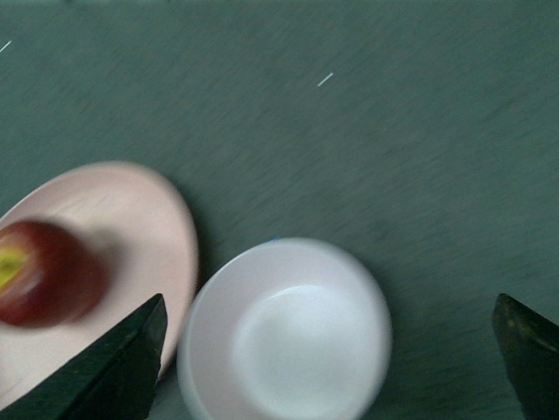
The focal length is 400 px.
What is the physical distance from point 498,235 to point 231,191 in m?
0.215

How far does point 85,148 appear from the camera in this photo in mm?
442

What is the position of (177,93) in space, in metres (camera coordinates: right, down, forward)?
(-0.114, -0.130, 0.450)

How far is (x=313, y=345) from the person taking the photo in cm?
25.8

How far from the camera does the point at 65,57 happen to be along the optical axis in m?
0.529

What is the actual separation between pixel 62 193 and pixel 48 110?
175 mm

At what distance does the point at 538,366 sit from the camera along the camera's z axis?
0.267 ft

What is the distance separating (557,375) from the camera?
0.077 metres

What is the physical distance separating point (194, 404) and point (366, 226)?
6.71 inches

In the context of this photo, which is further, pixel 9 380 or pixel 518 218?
pixel 9 380

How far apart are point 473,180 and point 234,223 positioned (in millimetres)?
193

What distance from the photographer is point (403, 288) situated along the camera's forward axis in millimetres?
271

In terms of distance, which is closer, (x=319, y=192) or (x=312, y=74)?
(x=319, y=192)

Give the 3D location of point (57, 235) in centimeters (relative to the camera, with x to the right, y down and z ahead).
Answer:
(-15.9, 1.8, 28.9)

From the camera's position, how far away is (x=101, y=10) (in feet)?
1.564

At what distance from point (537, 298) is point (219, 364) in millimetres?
208

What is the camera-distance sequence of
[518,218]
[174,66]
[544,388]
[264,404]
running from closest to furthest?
1. [544,388]
2. [264,404]
3. [518,218]
4. [174,66]

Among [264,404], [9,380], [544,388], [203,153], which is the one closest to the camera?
[544,388]

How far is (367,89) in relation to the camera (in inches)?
15.07

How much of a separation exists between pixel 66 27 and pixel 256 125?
312 mm

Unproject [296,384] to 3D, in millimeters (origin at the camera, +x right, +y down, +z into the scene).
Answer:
(11, 110, 252)

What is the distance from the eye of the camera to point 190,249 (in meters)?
0.311

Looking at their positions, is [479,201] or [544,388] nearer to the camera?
[544,388]
